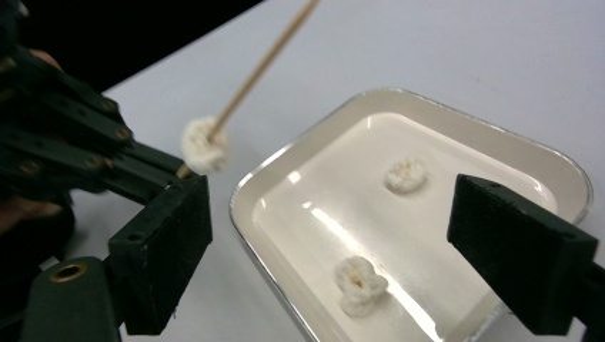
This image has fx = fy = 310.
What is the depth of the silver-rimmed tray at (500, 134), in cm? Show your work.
True size ≈ 15.1 cm
Edges: (289, 308), (523, 138)
Size in pixels = √((523 − 289)² + (308 − 138)²) = 289 px
Depth = focal length × true size ÷ size in pixels = 310 × 15.1 ÷ 289 = 16.2 cm
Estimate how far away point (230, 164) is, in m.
0.25
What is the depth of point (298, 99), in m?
0.29
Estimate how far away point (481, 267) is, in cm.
8.6
